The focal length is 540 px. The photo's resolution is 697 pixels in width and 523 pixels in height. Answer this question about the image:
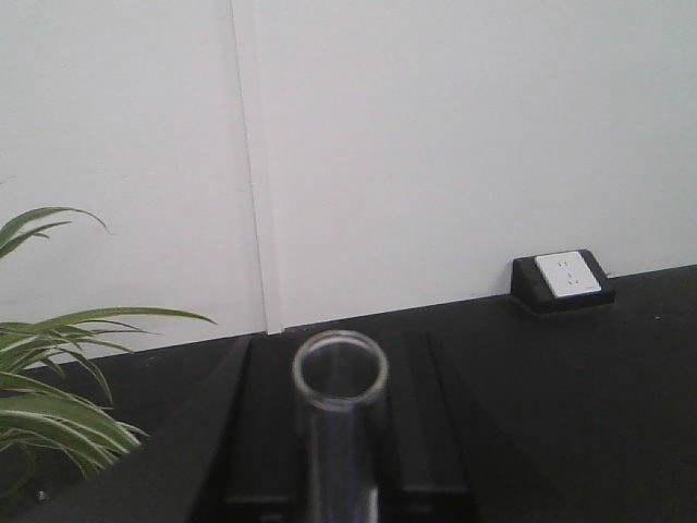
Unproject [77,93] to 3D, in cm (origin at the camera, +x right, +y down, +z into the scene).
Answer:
(-34.1, -19.2, 71.3)

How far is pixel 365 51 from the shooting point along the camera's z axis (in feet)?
2.58

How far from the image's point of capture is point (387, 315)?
36.28 inches

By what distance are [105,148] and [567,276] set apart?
0.77 m

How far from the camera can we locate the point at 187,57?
73.1cm

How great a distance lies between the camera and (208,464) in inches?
2.87

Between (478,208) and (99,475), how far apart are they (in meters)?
0.89

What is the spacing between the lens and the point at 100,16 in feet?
2.27

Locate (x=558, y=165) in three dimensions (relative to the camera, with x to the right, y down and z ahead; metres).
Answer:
(0.377, -0.125, 0.920)

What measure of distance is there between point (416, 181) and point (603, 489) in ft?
1.62

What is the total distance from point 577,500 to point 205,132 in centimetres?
63.9

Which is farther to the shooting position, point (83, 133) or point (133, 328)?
point (133, 328)

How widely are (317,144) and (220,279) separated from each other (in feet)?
0.85

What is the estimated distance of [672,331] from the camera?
0.83 meters

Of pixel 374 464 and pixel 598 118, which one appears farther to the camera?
pixel 598 118

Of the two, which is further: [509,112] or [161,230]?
[509,112]

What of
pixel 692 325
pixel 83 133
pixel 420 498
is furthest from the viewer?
pixel 692 325

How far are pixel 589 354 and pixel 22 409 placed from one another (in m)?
0.72

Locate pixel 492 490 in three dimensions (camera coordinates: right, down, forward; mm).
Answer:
(20, 33, 71)

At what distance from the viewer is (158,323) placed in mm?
846

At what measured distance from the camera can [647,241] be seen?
40.06 inches

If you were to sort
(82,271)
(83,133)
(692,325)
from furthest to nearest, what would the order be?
(692,325), (82,271), (83,133)

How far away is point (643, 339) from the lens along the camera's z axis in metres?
0.82
